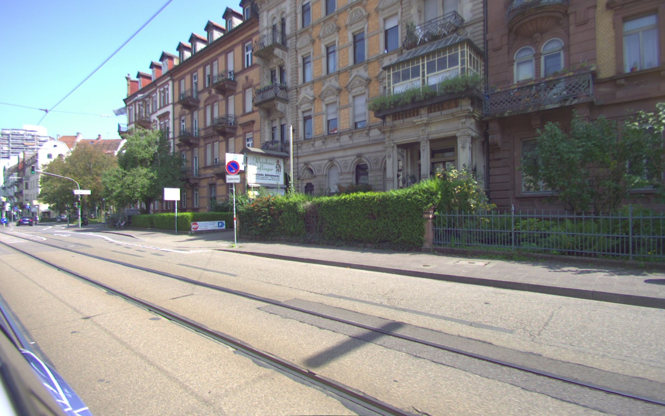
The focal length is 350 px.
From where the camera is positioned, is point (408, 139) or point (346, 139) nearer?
point (408, 139)

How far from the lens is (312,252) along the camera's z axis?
12.5m

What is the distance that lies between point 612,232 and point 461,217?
145 inches

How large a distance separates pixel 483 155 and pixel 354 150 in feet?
24.3

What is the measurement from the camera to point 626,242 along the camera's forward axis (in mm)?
8220

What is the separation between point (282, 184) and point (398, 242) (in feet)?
32.4

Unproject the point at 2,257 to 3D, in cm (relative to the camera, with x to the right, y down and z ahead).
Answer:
(-1282, 195, 1362)

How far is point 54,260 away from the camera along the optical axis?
1251 cm

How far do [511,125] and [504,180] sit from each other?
2.30 metres

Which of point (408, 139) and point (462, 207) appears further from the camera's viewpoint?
point (408, 139)

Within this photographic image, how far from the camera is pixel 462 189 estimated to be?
1231cm

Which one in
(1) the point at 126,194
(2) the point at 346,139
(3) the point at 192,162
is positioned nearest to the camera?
(2) the point at 346,139

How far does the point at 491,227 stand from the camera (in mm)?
11546

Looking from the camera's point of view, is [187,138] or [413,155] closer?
[413,155]

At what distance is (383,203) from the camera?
39.0 feet

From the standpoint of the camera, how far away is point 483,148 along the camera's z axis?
1536 centimetres

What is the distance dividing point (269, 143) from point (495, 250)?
691 inches

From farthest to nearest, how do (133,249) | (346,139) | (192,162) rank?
1. (192,162)
2. (346,139)
3. (133,249)

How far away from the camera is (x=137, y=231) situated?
2990cm

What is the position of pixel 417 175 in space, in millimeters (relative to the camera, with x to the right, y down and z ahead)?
(4584, -1570, 17594)

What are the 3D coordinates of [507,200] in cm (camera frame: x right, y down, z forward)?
(769, -25, 1477)

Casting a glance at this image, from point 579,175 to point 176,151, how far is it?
35.2 meters

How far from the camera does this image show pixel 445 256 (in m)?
10.2
